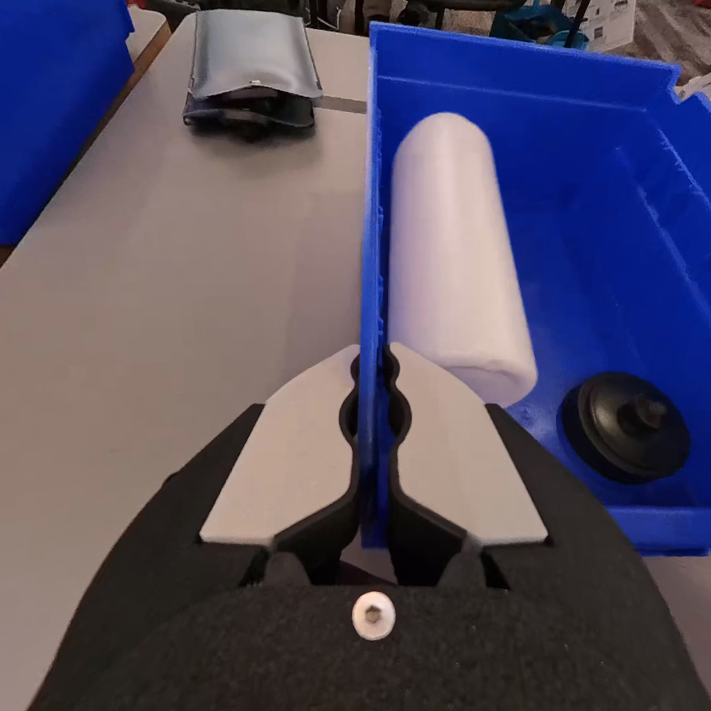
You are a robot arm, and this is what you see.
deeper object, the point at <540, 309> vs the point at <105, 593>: point at <540, 309>
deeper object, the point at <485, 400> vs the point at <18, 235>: point at <18, 235>
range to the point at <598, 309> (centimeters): 24.9
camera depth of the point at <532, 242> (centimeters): 28.4
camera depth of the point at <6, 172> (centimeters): 25.7
